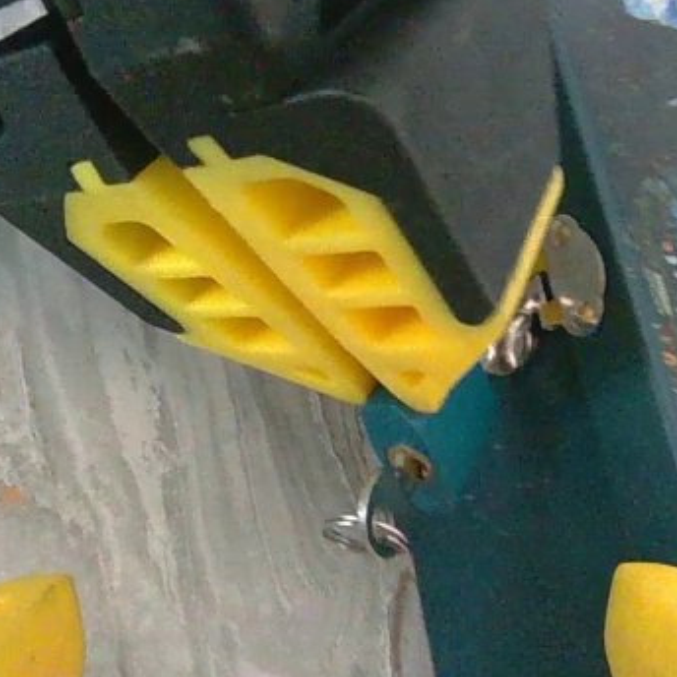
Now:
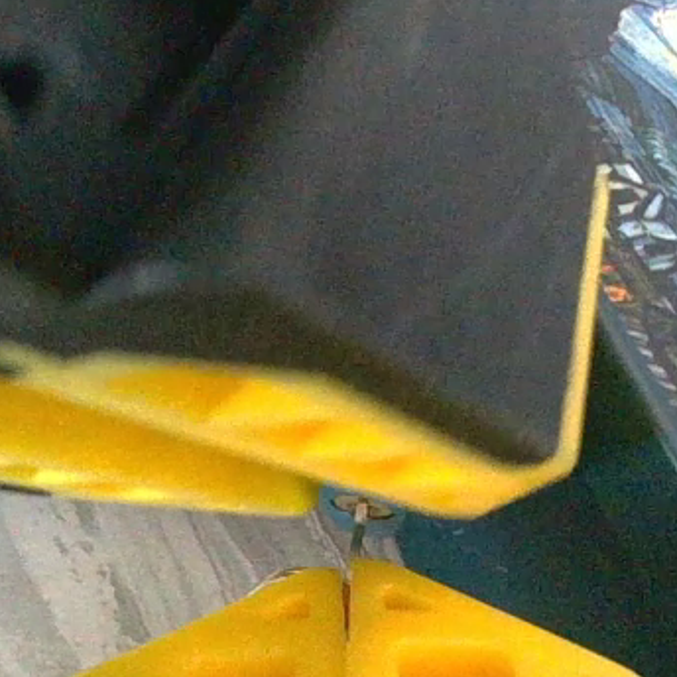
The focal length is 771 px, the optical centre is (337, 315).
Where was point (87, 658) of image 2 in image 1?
[129, 448]
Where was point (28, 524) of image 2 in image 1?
[107, 332]
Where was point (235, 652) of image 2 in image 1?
moved
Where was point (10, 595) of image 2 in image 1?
[83, 380]
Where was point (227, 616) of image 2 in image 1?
moved
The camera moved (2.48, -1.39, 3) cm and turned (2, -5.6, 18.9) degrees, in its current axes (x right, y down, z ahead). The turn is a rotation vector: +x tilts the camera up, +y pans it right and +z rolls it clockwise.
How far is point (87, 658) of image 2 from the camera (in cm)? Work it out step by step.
Same point in image 1: (129, 448)
Lens distortion: small
Without the rotation = (129, 448) rotated by (-2, 5.6, -18.9) degrees = (263, 520)
Disparity in x = 263 - 87 = 176 px
Pixels from centre = 263 - 337 = -74 px
Depth = (focal length * move right - pixels from centre * move ahead) / disparity = (771 * 2.48 - (-74) * 3) / 176 = (1912.08 - (-222)) / 176 = 2134.08 / 176 = 12.1 cm
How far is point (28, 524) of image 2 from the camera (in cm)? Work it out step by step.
Same point in image 1: (107, 332)
Lens distortion: small
Without the rotation = (107, 332) rotated by (-2, 5.6, -18.9) degrees = (207, 418)
Disparity in x = 207 - 28 = 179 px
Pixels from centre = 207 - 337 = -130 px
Depth = (focal length * move right - pixels from centre * move ahead) / disparity = (771 * 2.48 - (-130) * 3) / 179 = (1912.08 - (-390)) / 179 = 2302.08 / 179 = 12.9 cm
